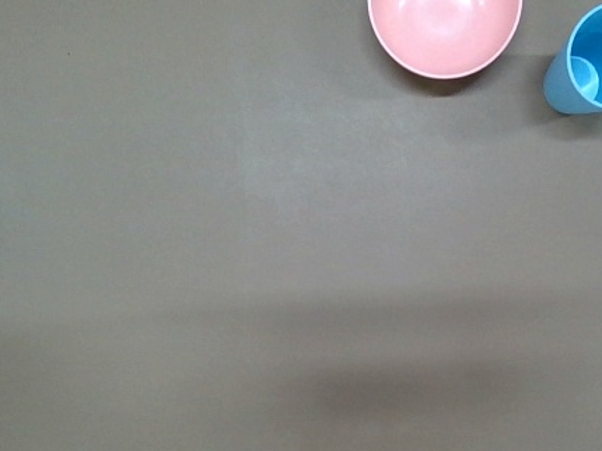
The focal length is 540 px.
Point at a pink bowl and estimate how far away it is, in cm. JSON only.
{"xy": [444, 0], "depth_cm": 50.5}
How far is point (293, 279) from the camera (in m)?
0.552
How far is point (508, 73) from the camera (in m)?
0.527
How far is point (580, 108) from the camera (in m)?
0.470
